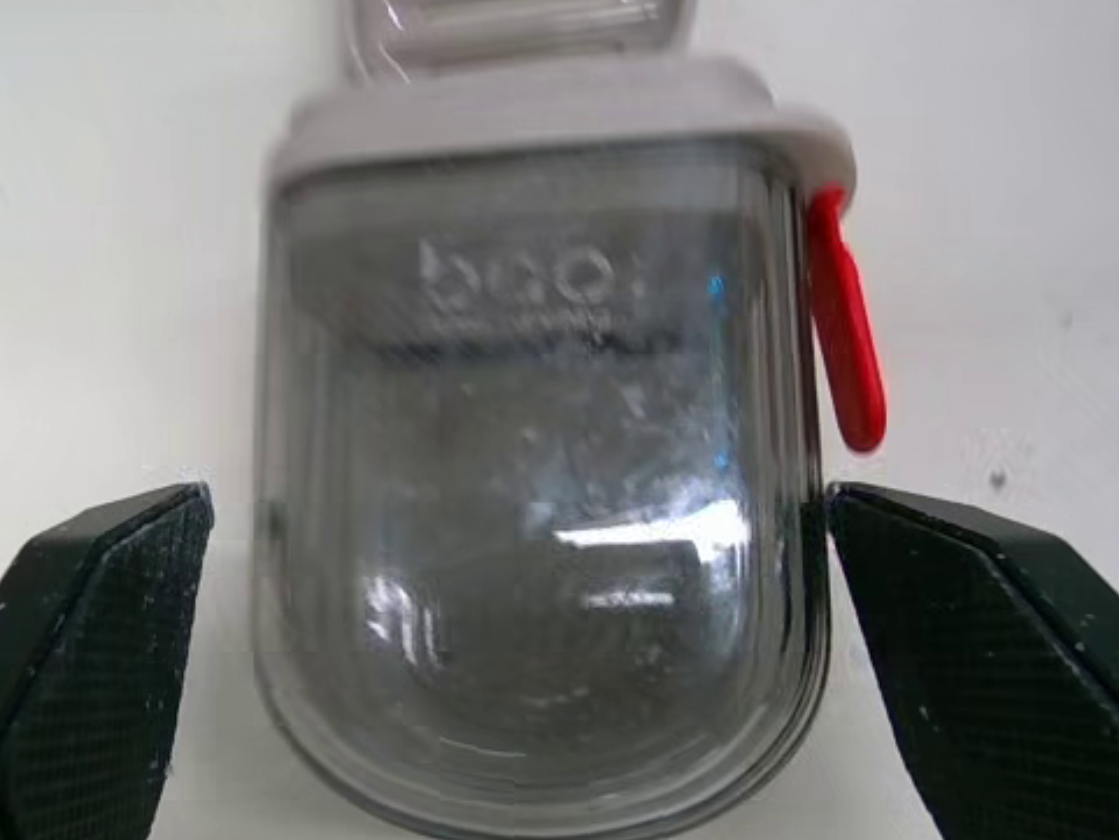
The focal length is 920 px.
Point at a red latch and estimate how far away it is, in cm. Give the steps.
Pixel: (840, 312)
Edges: (816, 199), (870, 452)
Apparent size = √((870 - 816)² + (452 - 199)²) = 259 px
Real size ≈ 2.7 cm
Distance = focal length × real size / apparent size = 920 × 2.7 / 259 = 9.6 cm
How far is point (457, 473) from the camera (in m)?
0.098
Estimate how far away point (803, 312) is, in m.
0.093
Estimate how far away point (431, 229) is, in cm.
9.9
